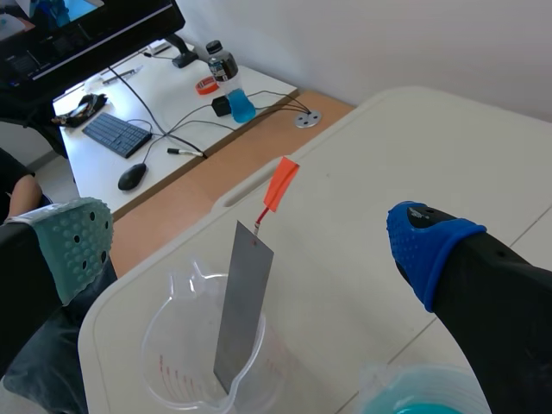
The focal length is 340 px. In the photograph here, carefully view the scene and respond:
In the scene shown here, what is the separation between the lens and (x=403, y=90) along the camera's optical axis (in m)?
0.477

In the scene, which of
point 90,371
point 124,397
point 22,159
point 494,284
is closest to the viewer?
point 494,284

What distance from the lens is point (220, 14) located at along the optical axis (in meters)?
1.153

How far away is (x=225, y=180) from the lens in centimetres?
83.6

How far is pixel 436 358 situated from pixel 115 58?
1.295 meters

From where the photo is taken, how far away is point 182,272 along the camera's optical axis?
0.380m

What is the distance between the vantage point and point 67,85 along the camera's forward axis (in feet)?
3.682

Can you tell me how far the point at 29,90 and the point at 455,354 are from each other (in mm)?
1345

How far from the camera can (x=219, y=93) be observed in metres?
1.132

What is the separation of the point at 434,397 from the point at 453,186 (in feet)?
0.687

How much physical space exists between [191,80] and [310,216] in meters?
1.091

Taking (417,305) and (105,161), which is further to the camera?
(105,161)

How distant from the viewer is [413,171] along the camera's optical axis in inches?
14.85

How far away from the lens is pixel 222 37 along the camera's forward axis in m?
1.258

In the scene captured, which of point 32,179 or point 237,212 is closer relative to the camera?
point 237,212

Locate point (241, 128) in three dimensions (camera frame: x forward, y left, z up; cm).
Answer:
(95.6, 11.0, 21.5)

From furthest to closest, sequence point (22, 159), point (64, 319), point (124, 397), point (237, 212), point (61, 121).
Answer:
point (22, 159), point (61, 121), point (64, 319), point (237, 212), point (124, 397)

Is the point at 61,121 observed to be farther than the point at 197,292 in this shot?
Yes

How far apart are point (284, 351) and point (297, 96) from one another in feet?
2.779

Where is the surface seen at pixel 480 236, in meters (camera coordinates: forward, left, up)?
(0.085, -0.051, -0.008)

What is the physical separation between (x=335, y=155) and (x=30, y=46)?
1.115 meters

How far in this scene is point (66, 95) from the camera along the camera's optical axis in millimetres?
1610

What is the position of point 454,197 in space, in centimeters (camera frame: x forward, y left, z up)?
(33.7, -17.4, 0.7)
